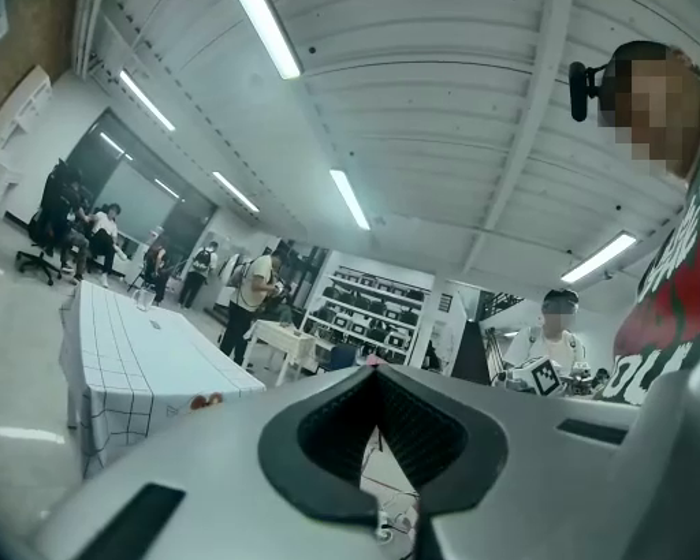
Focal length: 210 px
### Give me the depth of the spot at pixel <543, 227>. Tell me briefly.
Close to 5.8 feet.

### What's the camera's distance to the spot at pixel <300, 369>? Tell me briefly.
Maybe 9.5 feet.

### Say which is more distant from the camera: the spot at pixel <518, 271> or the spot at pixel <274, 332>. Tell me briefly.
Looks like the spot at pixel <518, 271>.

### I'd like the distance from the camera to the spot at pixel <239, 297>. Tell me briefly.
Roughly 7.4 feet.

